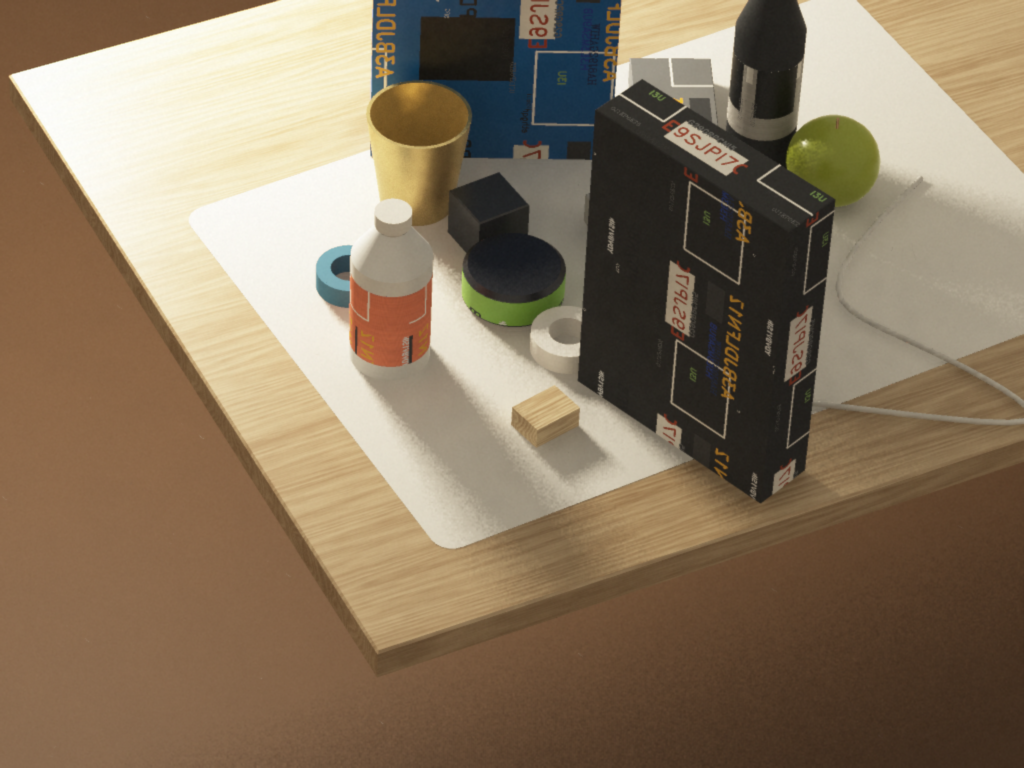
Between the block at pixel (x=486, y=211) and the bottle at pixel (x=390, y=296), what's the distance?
Approximately 18 centimetres

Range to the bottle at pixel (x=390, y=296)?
Approximately 372 centimetres

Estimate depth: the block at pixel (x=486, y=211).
Approximately 387 centimetres

